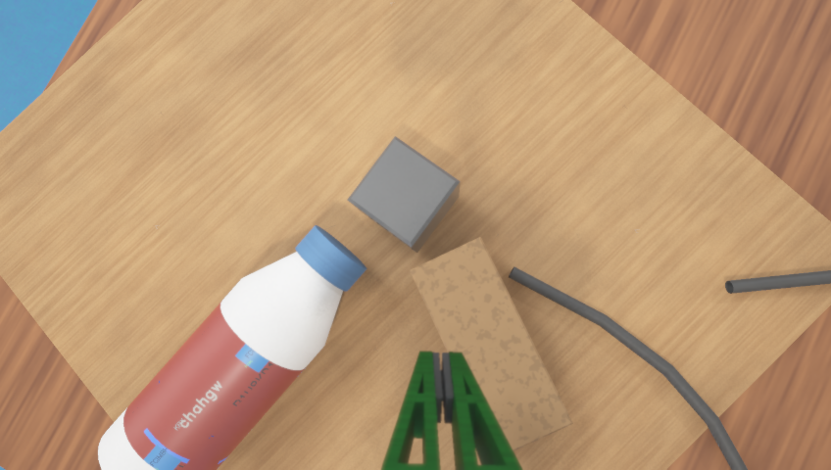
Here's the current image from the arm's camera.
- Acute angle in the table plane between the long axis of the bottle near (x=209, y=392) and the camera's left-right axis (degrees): 49°
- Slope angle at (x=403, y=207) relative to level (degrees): 0°
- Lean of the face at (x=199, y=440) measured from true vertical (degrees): 55°
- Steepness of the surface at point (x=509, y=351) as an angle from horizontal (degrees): 0°
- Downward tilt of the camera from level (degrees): 82°
